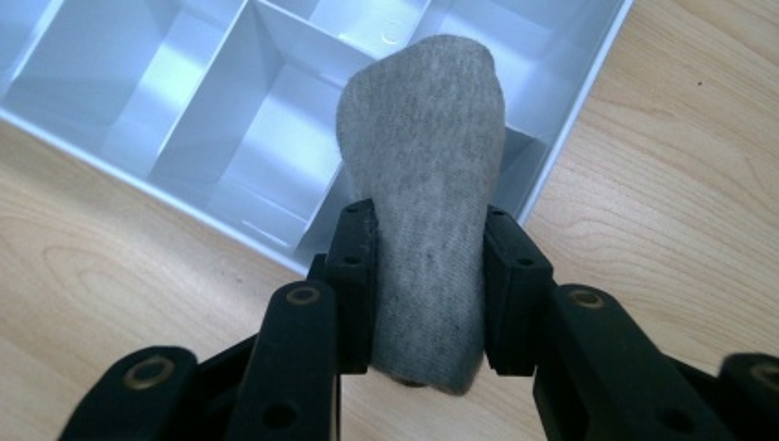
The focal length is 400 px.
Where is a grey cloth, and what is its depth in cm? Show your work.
Location: (419, 107)
Edge pixels: (396, 377), (429, 38)
Size in pixels = sqrt((429 - 396)^2 + (377 - 38)^2) = 341 px
True size ≈ 7.2 cm
Depth = focal length * true size / size in pixels = 400 * 7.2 / 341 = 8.4 cm
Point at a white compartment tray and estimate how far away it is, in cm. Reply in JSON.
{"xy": [179, 89], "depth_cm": 20.1}
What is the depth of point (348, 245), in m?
0.081
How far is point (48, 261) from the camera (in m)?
0.200
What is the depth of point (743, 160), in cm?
20.3
